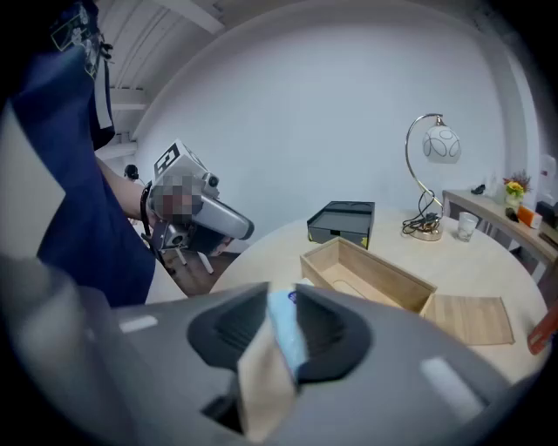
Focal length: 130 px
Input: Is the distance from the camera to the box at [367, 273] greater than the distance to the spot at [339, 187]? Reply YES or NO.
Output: NO
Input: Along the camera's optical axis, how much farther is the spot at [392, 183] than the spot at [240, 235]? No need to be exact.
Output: Just about 69 centimeters.
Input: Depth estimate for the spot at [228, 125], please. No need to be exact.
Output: About 107 centimeters from the camera.
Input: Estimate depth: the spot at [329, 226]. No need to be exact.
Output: Estimated at 44 centimeters.
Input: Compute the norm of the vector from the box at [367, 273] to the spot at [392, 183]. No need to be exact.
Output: Straight line: 100 centimeters.
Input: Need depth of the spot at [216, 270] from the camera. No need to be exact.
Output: Around 165 centimeters.
